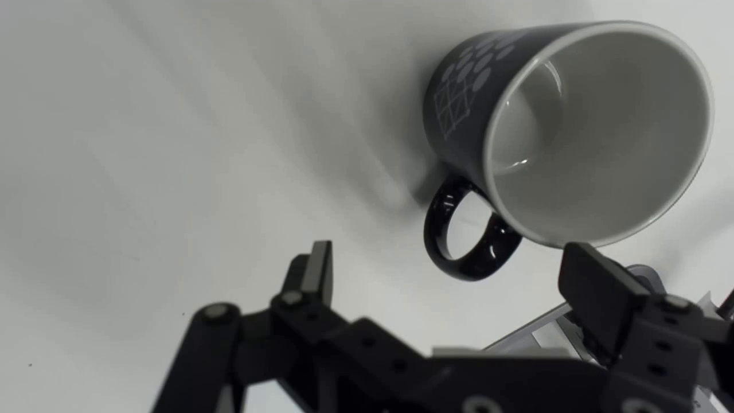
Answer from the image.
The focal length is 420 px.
Camera-to-pixel <325, 252> range in inches? Just the number.
Answer: 5.7
What is the distance between the camera and pixel <677, 301> in inches? Just the number.
Answer: 4.7
How far from the camera would you say pixel <93, 135> is in inches? Just the number.
Answer: 9.0
Is pixel <59, 27> nearer than 4 inches to the camera or not?
Answer: no
